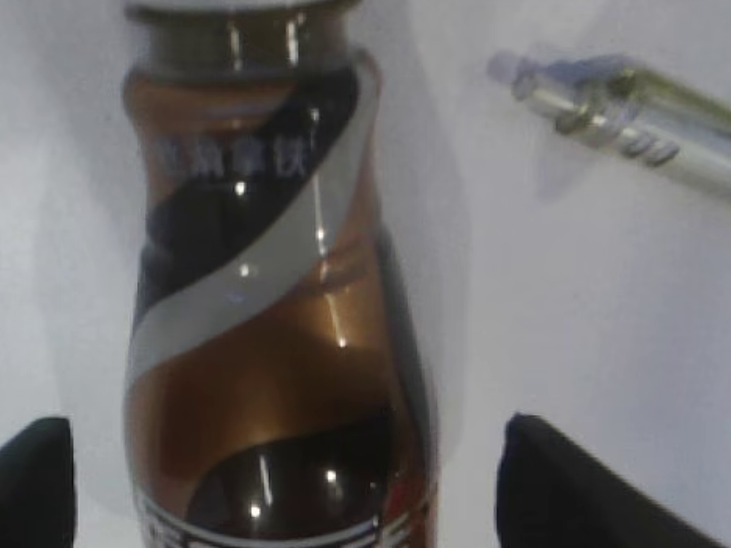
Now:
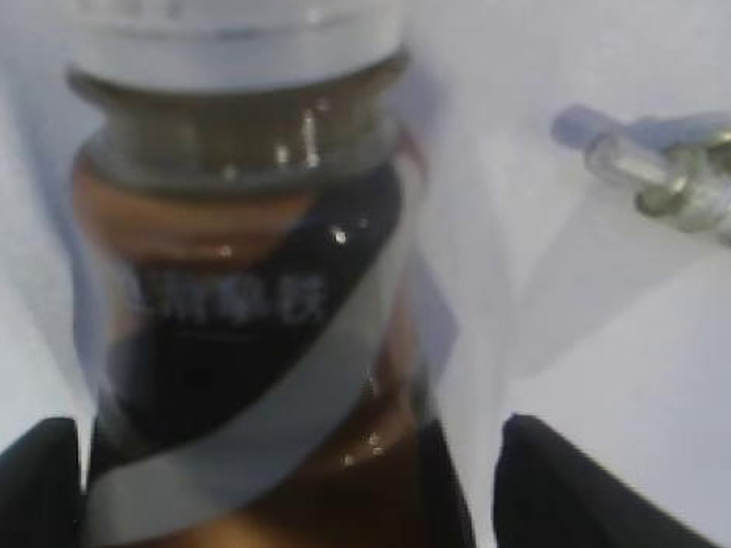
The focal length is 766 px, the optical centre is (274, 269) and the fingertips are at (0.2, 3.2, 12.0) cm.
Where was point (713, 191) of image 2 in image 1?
[610, 112]
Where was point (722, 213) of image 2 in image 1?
[619, 129]
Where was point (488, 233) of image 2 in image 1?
[441, 155]
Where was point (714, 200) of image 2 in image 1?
[612, 119]
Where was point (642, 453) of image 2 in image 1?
[584, 351]
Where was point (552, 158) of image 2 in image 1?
[488, 92]
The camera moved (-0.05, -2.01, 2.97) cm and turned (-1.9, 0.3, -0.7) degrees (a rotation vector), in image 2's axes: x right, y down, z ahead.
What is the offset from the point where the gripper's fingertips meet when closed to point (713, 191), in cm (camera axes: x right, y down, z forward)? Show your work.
In image 1: (610, 112)
Lens distortion: small
With the camera's turn undone = (610, 112) rotated by (1.9, -0.3, 0.7) degrees = (610, 90)
Parallax in x = 610 - 713 = -103 px
Pixels from centre = 610 - 274 = 336 px
Depth = (focal length · move right - pixels from centre · move ahead) / parallax = (766 · (-0.05) - 336 · 2.97) / (-103) = (-38.3 - 997.92) / (-103) = -1036.22 / (-103) = 10.1 cm
Right of the camera = (x - centre x) · depth / focal length = (713 - 274) · 10.1 / 766 = 5.8 cm
Down from the camera = (y - centre y) · depth / focal length = (191 - 269) · 10.1 / 766 = -1.0 cm
From the fingertips = (right, down, depth) - fingertips = (5.8, -1.0, 10.1) - (0.2, 3.2, 12.0) = (5.6, -4.2, -1.9) cm
Would closing now pinch that exact spot? no
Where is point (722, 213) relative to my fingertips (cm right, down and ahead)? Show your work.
In image 1: (619, 129)
Lens distortion: small
With the camera's turn undone = (619, 129) rotated by (1.9, -0.3, 0.7) degrees = (618, 107)
Parallax in y = 107 - 213 = -106 px
Pixels from centre = 107 - 269 = -162 px
Depth = (focal length · move down - pixels from centre · move ahead) / parallax = (766 · (-2.01) - (-162) · 2.97) / (-106) = (-1539.66 - (-481.14)) / (-106) = -1058.52 / (-106) = 10.0 cm
Right of the camera = (x - centre x) · depth / focal length = (722 - 274) · 10.0 / 766 = 5.8 cm
Down from the camera = (y - centre y) · depth / focal length = (213 - 269) · 10.0 / 766 = -0.7 cm
From the fingertips = (right, down, depth) - fingertips = (5.8, -0.7, 10.0) - (0.2, 3.2, 12.0) = (5.6, -3.9, -2.0) cm
Would closing now pinch that exact spot? no
